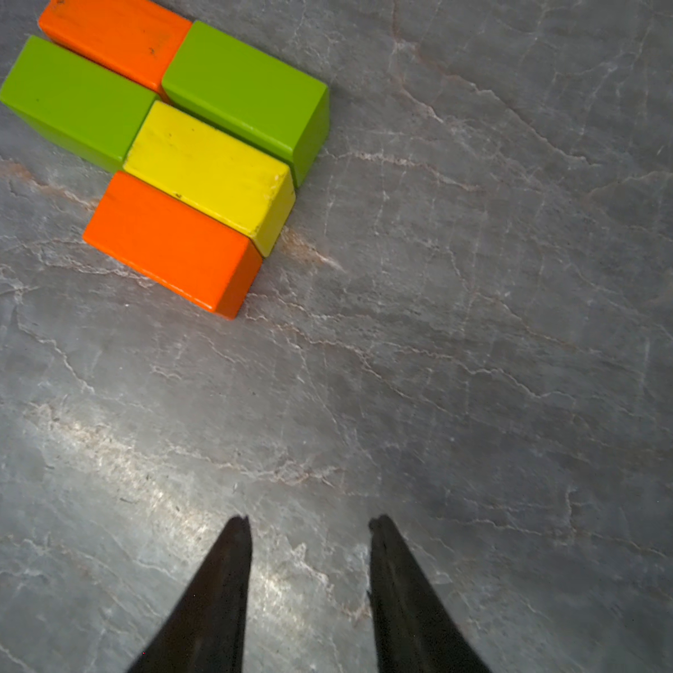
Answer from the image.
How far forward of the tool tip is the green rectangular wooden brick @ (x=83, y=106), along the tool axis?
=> 108 millimeters.
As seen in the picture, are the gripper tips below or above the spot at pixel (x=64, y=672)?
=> The gripper tips appear above the spot at pixel (x=64, y=672) in the picture.
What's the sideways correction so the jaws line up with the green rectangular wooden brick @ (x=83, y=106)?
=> 89 millimeters to the left.
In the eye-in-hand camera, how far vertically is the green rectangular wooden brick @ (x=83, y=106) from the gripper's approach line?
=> The green rectangular wooden brick @ (x=83, y=106) is 94 millimeters up.
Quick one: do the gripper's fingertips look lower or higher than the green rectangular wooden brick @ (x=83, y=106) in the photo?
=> The gripper's fingertips are lower in the photo.
